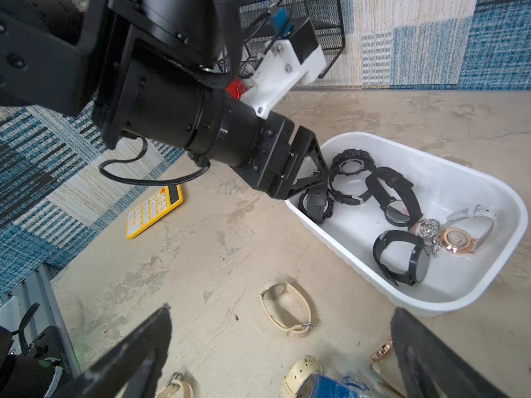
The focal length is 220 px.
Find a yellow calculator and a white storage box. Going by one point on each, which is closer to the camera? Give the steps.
Yellow calculator: pixel (155, 210), depth: about 49.4 cm
White storage box: pixel (458, 184), depth: about 27.0 cm
Depths: 27.0 < 49.4
Closer to the camera: white storage box
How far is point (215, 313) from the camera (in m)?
0.318
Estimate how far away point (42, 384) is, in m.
0.309
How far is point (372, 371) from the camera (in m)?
0.226
